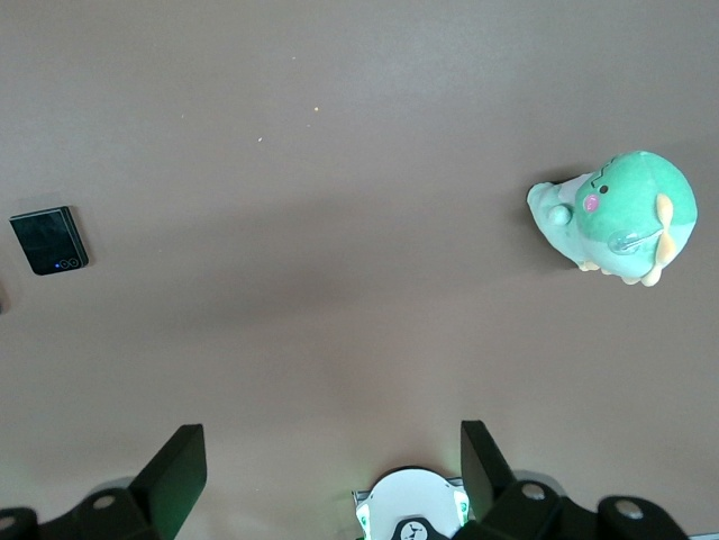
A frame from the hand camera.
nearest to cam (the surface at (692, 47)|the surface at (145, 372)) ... The surface at (692, 47).
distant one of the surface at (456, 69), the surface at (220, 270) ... The surface at (220, 270).
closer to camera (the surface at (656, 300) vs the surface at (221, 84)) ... The surface at (221, 84).
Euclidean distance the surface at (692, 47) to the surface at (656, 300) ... 0.324 m.
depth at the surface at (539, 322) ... 0.623 m.
